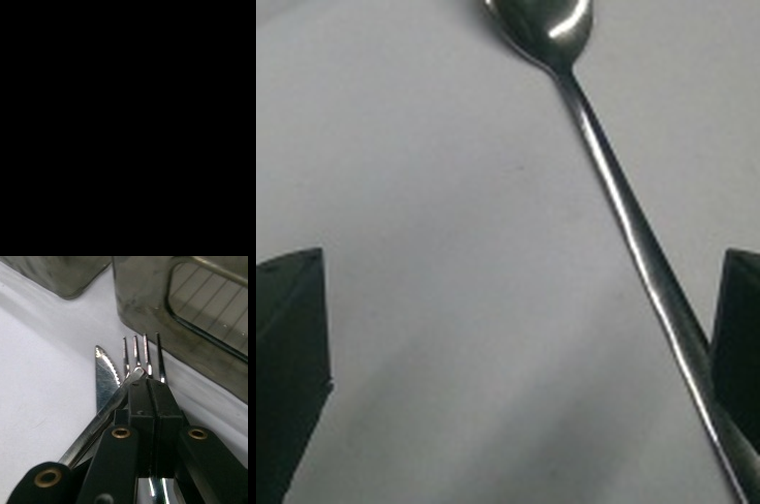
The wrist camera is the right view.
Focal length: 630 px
1. How far apart, point to point, are the spoon seen at column 605, row 165 and the surface at column 317, row 157? Measure in inches.
2.8 in.
2. The spoon seen at column 605, row 165 is how far from the camera? Measure in inches.
6.4 in.
3. Which is nearest the camera out of the surface at column 686, row 90 and the surface at column 317, row 157?
The surface at column 317, row 157.
4. Depth of the surface at column 360, row 90 from the viewer? Measure in inches.
6.3 in.
5. I'm wondering how far the surface at column 686, row 90 is from the surface at column 617, row 82. Measure in inches.
0.8 in.
6. Report the depth value at the surface at column 260, row 27. Measure in inches.
6.5 in.
7. How far into the scene is the surface at column 312, row 73, counting from the camera? Measure in inches.
6.3 in.
8. Taking depth into account, what's the distance between the surface at column 360, row 90 and the surface at column 464, row 47? Measure in inches.
1.3 in.
